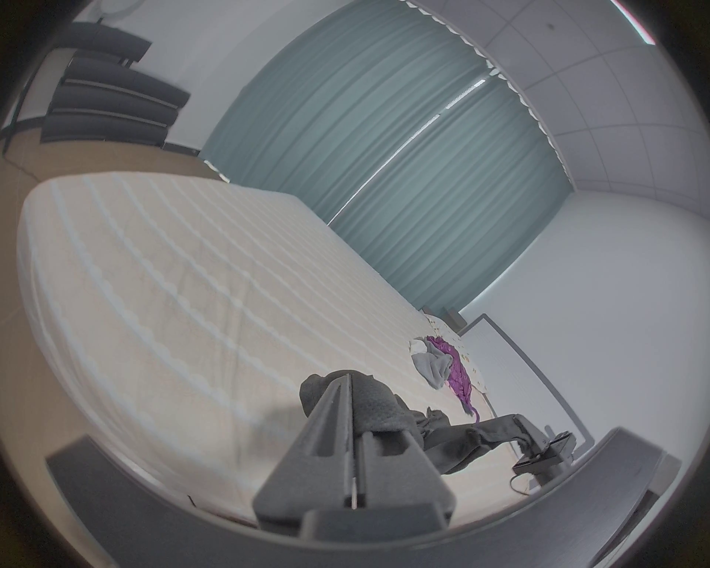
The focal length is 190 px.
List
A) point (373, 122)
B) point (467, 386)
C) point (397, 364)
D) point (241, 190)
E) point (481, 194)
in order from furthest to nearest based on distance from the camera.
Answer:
point (481, 194)
point (373, 122)
point (467, 386)
point (241, 190)
point (397, 364)

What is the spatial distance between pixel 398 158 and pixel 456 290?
1449mm

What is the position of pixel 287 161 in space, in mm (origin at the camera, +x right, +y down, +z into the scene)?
(-612, -1125, 1513)

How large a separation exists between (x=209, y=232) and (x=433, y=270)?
187.3cm

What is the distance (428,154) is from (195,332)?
1.939 m

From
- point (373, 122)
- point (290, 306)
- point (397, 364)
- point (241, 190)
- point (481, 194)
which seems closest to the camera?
point (290, 306)

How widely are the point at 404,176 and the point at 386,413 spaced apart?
5.992 ft

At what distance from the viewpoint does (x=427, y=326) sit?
1.430 meters

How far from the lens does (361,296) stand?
2.661ft

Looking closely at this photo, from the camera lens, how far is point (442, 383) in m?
0.664

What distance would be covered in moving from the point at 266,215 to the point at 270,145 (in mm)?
1362

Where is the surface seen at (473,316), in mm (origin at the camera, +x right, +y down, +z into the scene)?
(1245, 338, 1793)

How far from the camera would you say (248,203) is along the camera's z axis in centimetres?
62.3

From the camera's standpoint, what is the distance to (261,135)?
141.1 cm

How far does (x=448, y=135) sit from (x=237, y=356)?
209.2 cm

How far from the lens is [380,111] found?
4.309 feet

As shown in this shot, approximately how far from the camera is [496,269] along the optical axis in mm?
1826

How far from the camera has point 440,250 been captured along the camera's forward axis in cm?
177.1

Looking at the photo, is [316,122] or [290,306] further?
[316,122]

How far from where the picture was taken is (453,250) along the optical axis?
1767 mm

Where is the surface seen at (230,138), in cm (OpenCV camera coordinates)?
(-122.1, -145.0, 140.5)

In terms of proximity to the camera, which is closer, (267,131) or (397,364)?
(397,364)
